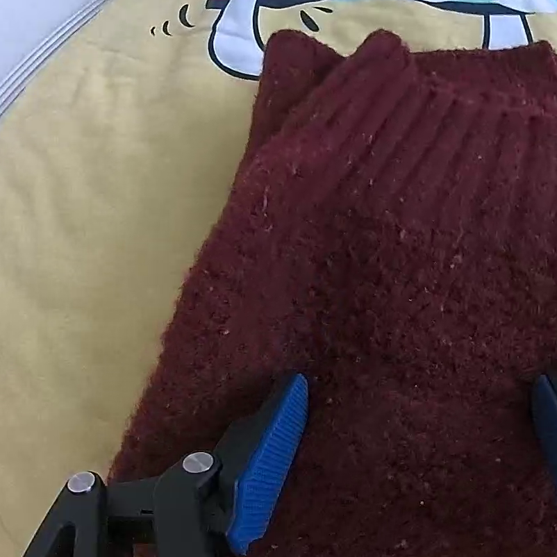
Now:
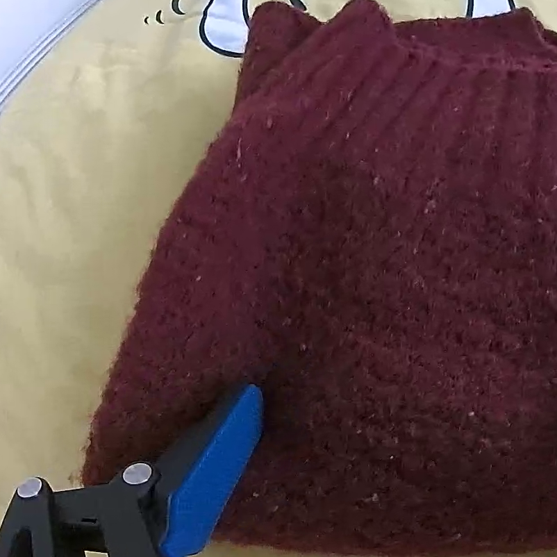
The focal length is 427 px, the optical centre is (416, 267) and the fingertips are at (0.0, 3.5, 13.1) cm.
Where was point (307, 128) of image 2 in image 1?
[331, 175]
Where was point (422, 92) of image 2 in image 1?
[446, 137]
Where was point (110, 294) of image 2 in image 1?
[120, 326]
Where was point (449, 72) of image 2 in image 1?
[471, 115]
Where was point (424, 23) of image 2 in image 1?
[442, 55]
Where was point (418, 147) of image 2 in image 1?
[443, 197]
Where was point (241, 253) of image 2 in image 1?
[269, 307]
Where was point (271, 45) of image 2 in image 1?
[290, 79]
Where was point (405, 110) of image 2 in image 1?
[429, 157]
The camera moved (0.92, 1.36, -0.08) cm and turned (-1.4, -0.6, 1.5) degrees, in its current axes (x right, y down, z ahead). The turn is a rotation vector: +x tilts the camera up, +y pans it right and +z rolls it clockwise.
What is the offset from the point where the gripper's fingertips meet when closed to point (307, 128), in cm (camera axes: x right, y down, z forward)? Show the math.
In image 1: (331, 175)
Lens distortion: too large to triangulate
Depth ~ 13.9 cm
Right of the camera ~ -3.8 cm
Down from the camera ~ -4.8 cm
Offset = (right, down, depth) - fingertips = (-3.8, -4.8, 13.9) - (0.0, 3.5, 13.1) = (-3.8, -8.3, 0.8) cm
Would the fingertips close on that exact spot? no
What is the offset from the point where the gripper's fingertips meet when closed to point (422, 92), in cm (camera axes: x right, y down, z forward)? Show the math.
In image 1: (446, 137)
Lens distortion: too large to triangulate
Depth ~ 15.5 cm
Right of the camera ~ 0.2 cm
Down from the camera ~ -6.8 cm
Offset = (right, down, depth) - fingertips = (0.2, -6.8, 15.5) - (0.0, 3.5, 13.1) = (0.2, -10.3, 2.4) cm
Would the fingertips close on that exact spot? no
